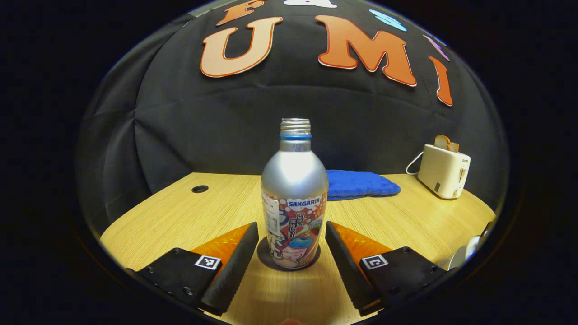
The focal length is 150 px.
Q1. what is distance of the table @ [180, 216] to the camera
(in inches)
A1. About 9 inches.

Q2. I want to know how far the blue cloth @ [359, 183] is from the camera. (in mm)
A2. About 324 millimetres.

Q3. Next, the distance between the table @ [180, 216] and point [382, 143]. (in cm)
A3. About 60 centimetres.

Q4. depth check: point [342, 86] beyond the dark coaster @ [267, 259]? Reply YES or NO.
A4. YES.

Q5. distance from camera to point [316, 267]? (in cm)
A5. About 14 centimetres.

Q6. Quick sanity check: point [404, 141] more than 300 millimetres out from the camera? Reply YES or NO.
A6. YES.

